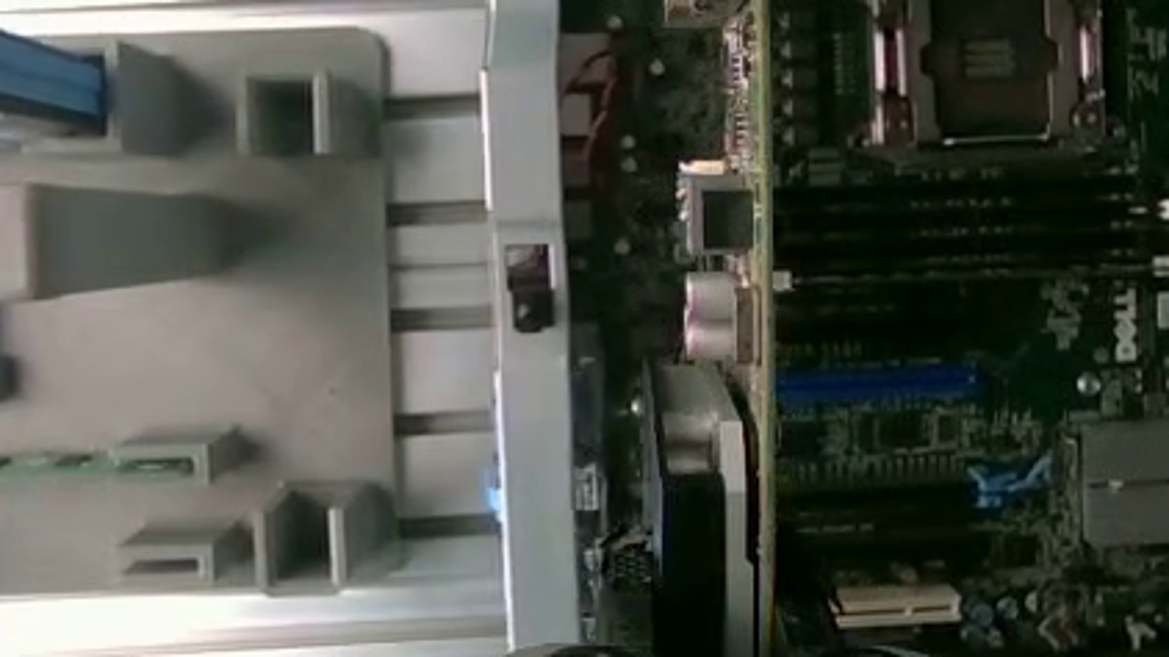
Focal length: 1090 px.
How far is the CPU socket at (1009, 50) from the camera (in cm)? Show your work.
Real size ≈ 8.3 cm
Edge pixels: (874, 53), (1101, 48)
Size in pixels = √((1101 - 874)² + (53 - 48)²) = 227 px
Distance from the camera = focal length · real size / size in pixels = 1090 · 8.3 / 227 = 39.9 cm
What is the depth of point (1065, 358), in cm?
40.2
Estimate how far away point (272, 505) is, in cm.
38.2
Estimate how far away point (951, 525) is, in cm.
40.2
